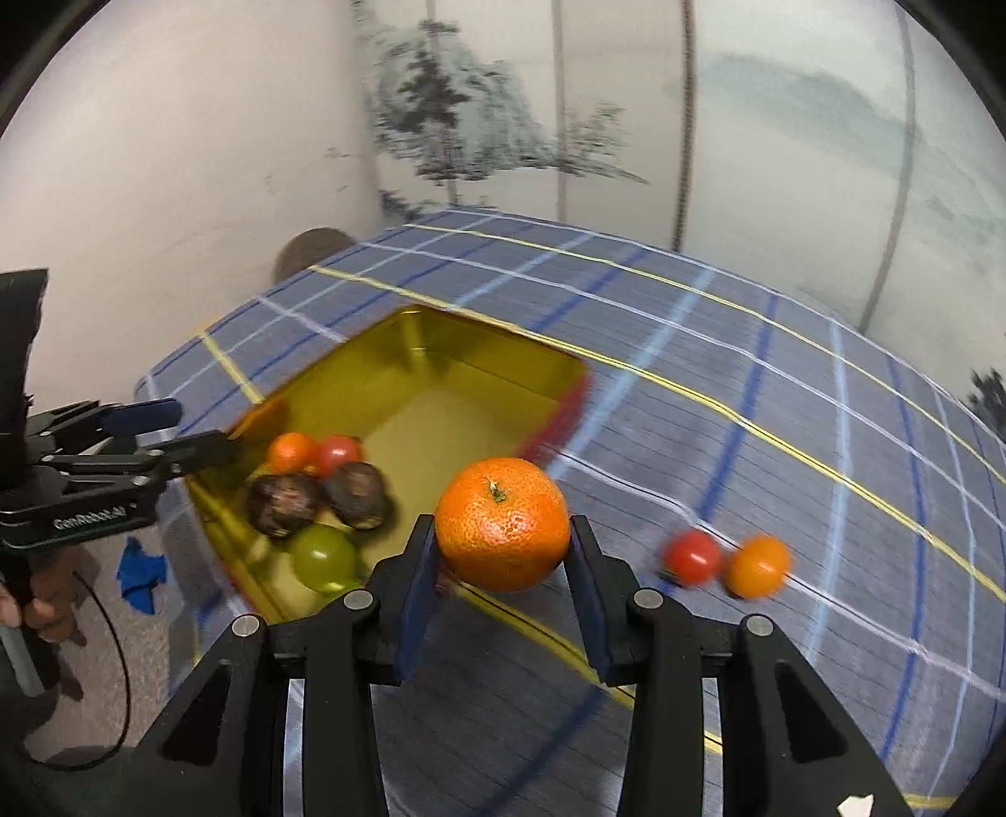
the orange near (501, 526), width
Use cm.
Looks like 3.6 cm.

Of the two, the small red tomato near (693, 557) and the orange near (501, 526), which is closest to the camera?
The orange, it seems.

Based on this photo, what's the distance between the orange near (501, 526) and the small red tomato near (693, 557)? Use cm.
Roughly 12.7 cm in a straight line.

